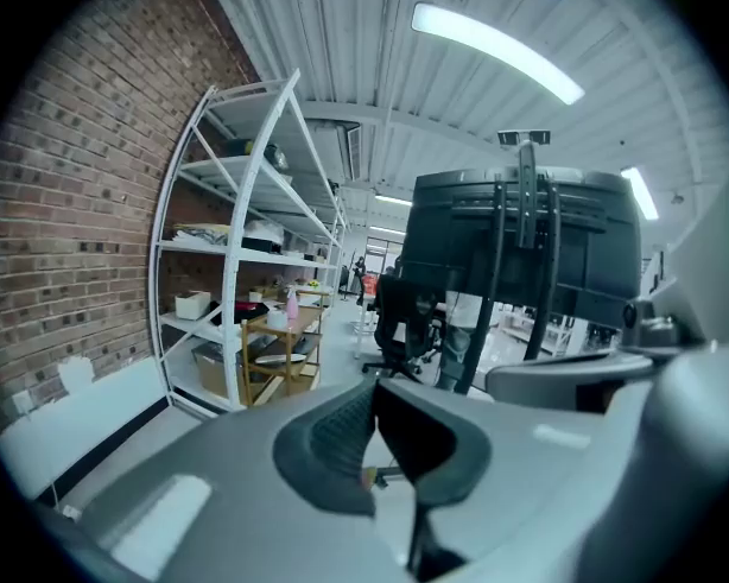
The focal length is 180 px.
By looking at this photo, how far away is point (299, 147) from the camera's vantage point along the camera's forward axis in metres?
1.056

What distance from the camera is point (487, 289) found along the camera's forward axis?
0.607 meters

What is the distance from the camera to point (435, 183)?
904 mm

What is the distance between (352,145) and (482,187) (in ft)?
6.214

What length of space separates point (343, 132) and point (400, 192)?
1.856m

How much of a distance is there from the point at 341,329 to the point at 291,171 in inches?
89.99

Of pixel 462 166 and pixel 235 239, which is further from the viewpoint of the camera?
pixel 462 166

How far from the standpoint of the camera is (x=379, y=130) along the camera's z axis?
1.771 m

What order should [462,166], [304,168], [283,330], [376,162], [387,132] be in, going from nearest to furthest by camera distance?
1. [283,330]
2. [304,168]
3. [387,132]
4. [462,166]
5. [376,162]

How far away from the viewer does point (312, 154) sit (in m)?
1.114

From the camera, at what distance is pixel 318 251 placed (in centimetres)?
374.1

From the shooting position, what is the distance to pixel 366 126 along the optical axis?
1.734 metres

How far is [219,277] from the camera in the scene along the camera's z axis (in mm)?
1241

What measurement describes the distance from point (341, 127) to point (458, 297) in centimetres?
213.1

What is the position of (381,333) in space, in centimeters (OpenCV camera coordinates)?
(14.8, 36.2, 152.7)

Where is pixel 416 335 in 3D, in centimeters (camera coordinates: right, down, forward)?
(42.7, 36.6, 143.1)

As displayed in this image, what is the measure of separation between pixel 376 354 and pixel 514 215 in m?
1.996

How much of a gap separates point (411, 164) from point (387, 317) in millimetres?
2432

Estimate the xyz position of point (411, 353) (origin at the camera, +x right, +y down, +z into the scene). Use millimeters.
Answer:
(378, 502, 1381)

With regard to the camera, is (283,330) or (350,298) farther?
(350,298)

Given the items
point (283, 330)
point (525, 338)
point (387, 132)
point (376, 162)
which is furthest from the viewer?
point (525, 338)

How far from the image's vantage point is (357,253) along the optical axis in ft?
15.720

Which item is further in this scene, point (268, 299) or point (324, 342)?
point (324, 342)
